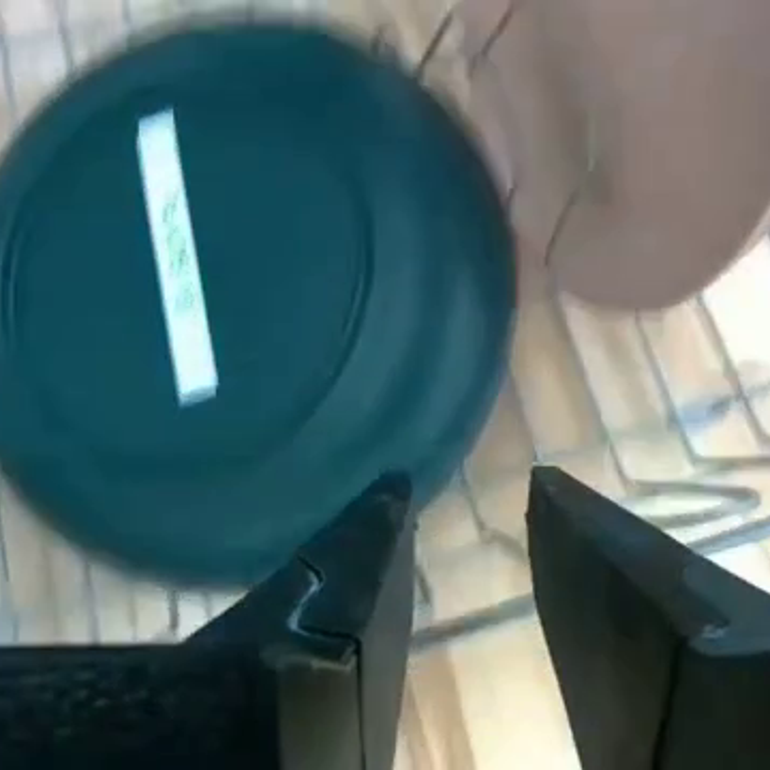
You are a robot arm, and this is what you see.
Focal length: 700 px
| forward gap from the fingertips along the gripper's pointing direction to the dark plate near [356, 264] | 10 centimeters |
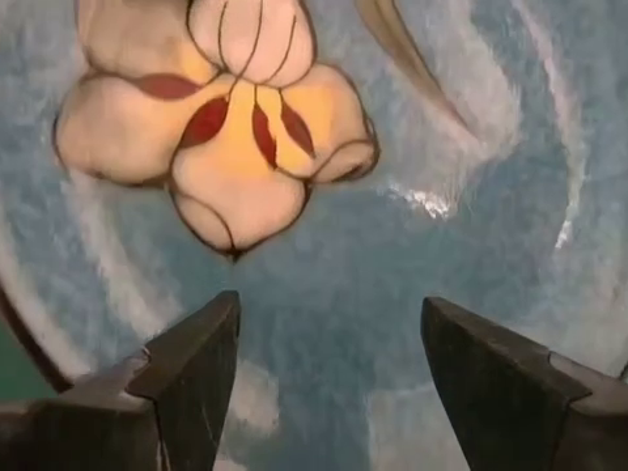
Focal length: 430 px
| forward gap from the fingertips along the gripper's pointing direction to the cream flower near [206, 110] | 3 centimeters |
